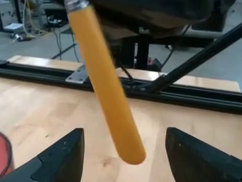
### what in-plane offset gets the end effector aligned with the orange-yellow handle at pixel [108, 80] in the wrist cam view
0.3 in left; 1.1 in up

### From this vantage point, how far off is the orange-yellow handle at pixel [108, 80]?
4.3 in

